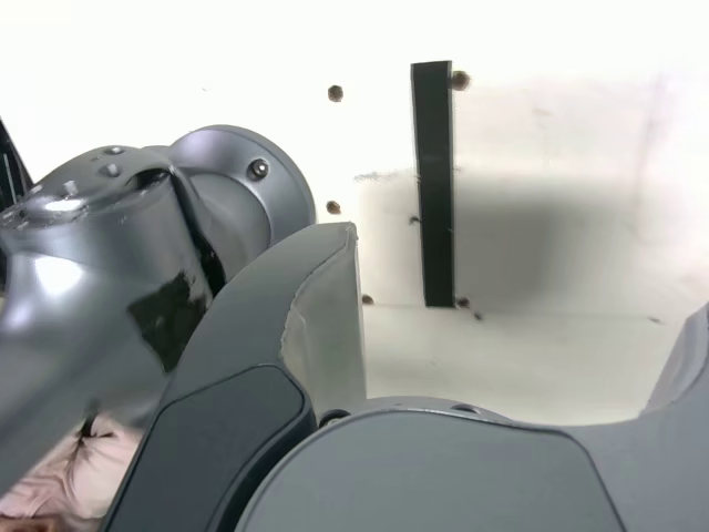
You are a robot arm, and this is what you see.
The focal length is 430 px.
> What's the distance to the thin black strip from the camera position in mm?
The thin black strip sits about 243 mm away.
> Along whichever side is longest, how long is the thin black strip in mm?
Best guess, 148 mm.
> Can you estimate how wide the thin black strip actually is in mm?
Something like 19 mm.
